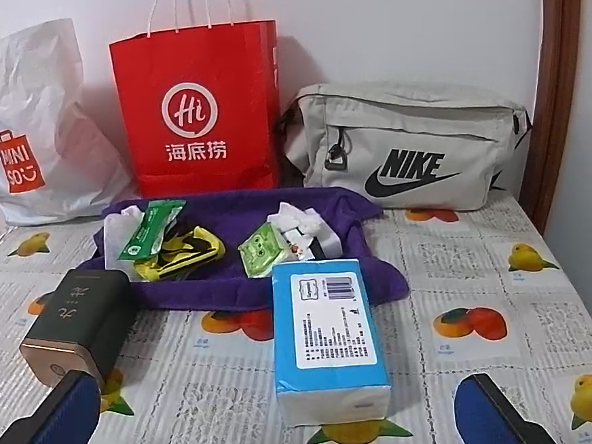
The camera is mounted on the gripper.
Depth-wise, which is further back, the blue tissue pack located at (x=330, y=337) or the purple cloth?
[A] the purple cloth
[B] the blue tissue pack
[A] the purple cloth
Looking at the blue tissue pack located at (x=330, y=337), how wide is it?
[A] 1.1 inches
[B] 6.1 inches
[C] 2.0 inches
[D] 3.4 inches
[D] 3.4 inches
What's the 3D distance the purple cloth located at (x=201, y=292) to the white MINISO bag located at (x=32, y=140)?
[A] 7.5 inches
[B] 14.1 inches
[C] 26.3 inches
[D] 49.3 inches
[B] 14.1 inches
Which is farther away in this picture, the dark box or the green packet?
[A] the green packet
[B] the dark box
[A] the green packet
Is the green tissue pack located at (x=259, y=255) farther from the camera than the red paper bag located at (x=198, y=113), or is it the other way around?
[A] the red paper bag
[B] the green tissue pack
[A] the red paper bag
